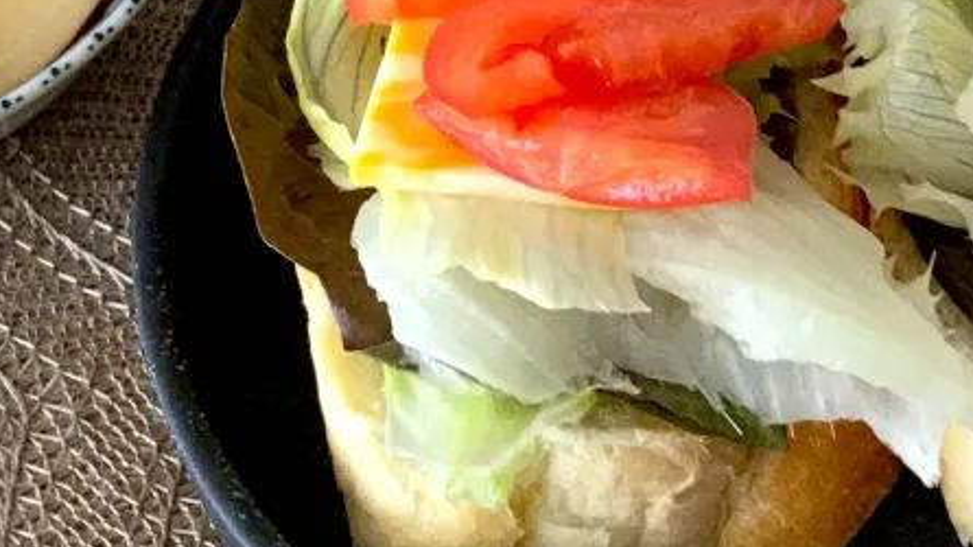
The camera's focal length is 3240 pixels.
* **the toasted bread slice seen at <593, 491> observed depth:** 430 millimetres
